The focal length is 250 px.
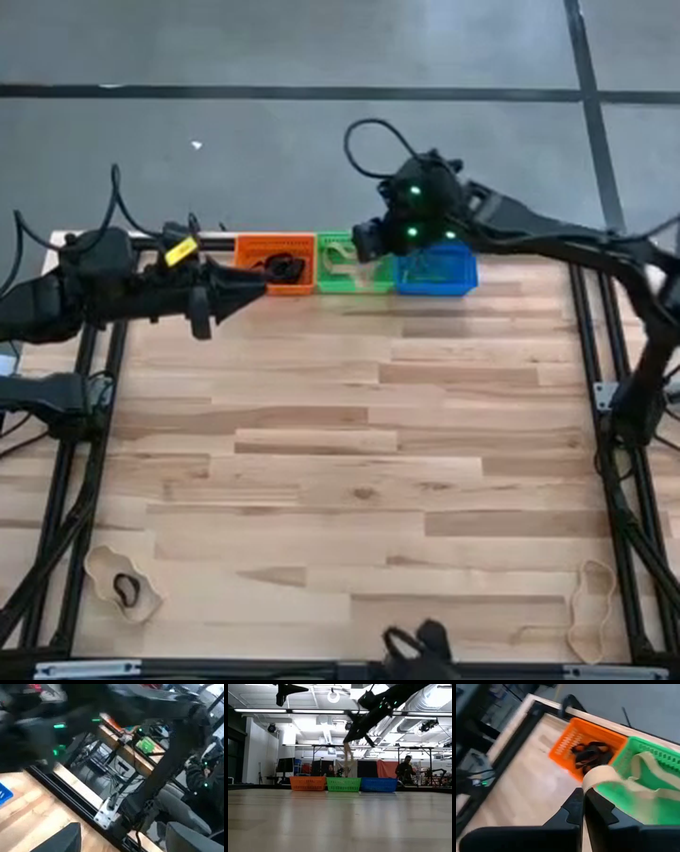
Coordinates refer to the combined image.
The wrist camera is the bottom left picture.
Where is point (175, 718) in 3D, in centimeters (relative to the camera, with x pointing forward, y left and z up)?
(46.1, -11.4, 8.9)

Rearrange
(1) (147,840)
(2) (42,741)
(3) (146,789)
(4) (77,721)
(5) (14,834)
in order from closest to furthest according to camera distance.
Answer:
(2) (42,741) < (4) (77,721) < (5) (14,834) < (3) (146,789) < (1) (147,840)

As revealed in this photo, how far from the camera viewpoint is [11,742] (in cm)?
27.8

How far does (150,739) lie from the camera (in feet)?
7.023

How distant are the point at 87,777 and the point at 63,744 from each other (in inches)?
97.35

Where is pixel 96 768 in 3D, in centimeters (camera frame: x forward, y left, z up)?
(283.2, 17.6, -0.9)

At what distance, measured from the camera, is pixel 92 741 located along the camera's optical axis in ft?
8.269

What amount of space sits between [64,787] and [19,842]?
0.940 ft

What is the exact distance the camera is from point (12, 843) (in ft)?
1.636

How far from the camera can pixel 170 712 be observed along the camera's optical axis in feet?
1.453

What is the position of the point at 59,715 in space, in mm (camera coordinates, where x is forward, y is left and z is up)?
(318, 67, 65)

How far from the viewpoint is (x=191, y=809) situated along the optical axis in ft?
6.639

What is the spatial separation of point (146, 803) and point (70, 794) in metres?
0.247

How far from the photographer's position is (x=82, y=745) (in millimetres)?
2382

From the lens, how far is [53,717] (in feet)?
1.024

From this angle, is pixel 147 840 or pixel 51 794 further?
pixel 147 840

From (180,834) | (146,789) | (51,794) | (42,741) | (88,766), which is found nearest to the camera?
(180,834)

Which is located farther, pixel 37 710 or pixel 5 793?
pixel 5 793

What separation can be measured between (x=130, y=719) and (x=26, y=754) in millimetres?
158

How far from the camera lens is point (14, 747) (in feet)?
0.922

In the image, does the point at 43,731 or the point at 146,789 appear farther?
the point at 146,789

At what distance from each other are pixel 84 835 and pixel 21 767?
425 millimetres

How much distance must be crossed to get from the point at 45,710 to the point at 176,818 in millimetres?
1851
